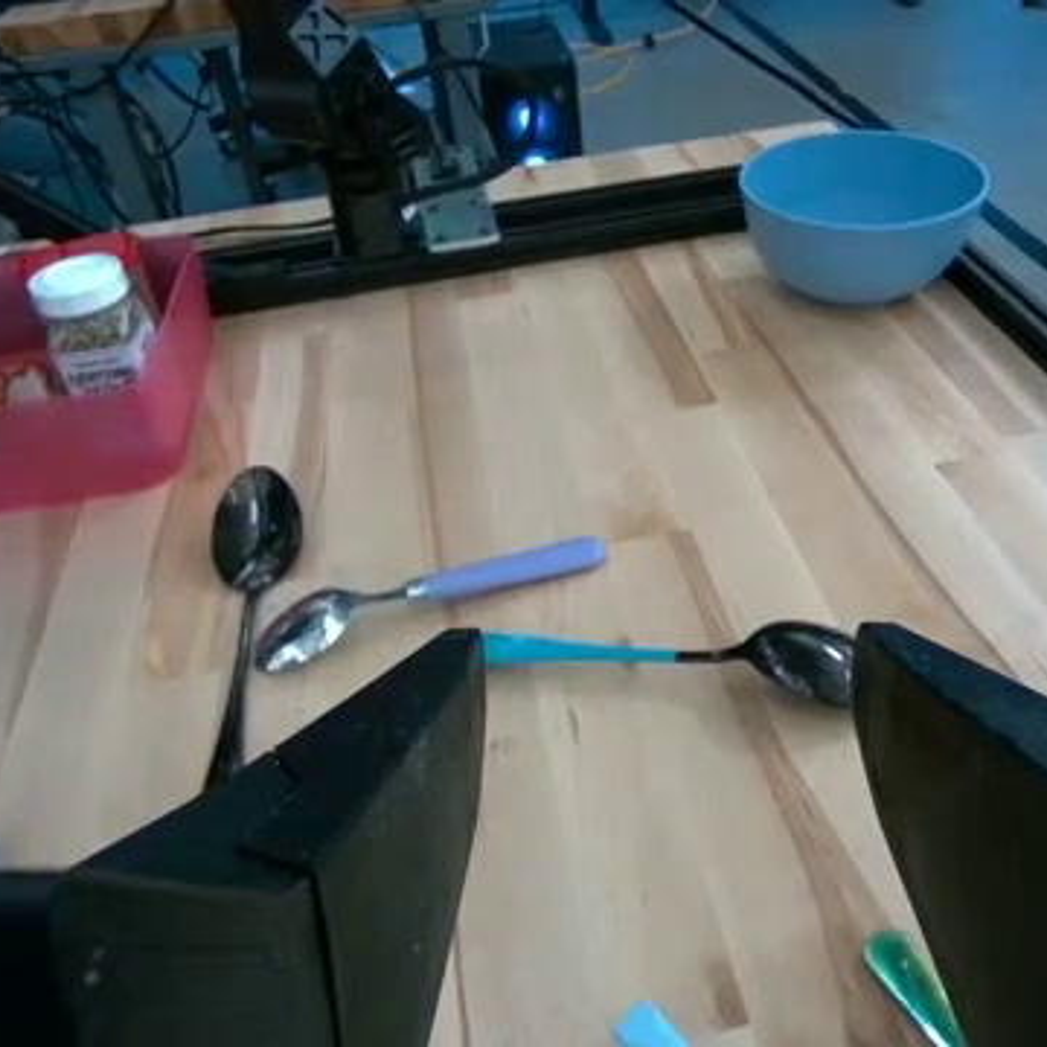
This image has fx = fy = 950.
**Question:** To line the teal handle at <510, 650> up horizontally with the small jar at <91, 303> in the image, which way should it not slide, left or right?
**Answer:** right

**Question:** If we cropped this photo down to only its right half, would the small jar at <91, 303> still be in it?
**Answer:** no

